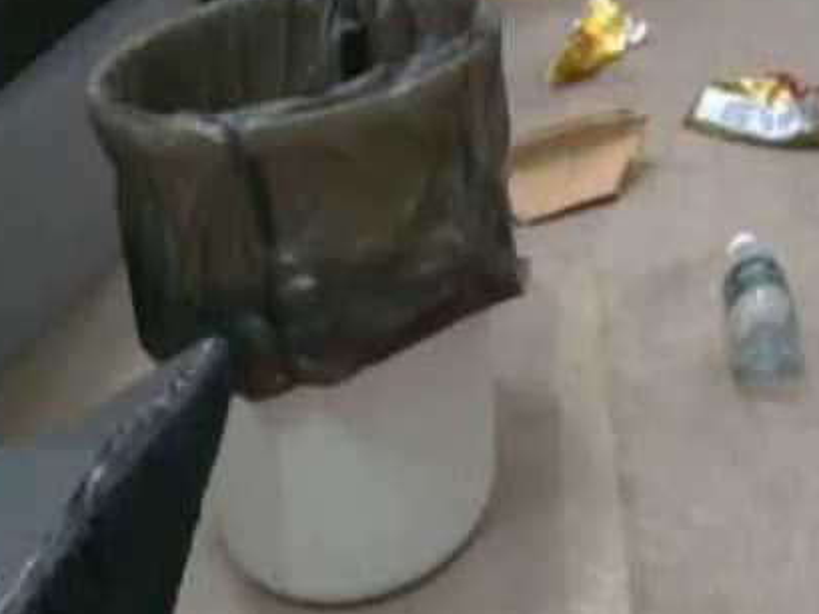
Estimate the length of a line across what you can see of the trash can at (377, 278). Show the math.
Actual size ~ 21.8 cm
Endpoints: (138, 330), (514, 249)
Size in pixels = sqrt((514 - 138)**2 + (330 - 249)**2) = 385 px
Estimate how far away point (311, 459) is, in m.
0.558
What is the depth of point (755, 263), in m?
0.775
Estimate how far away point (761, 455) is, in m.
0.697
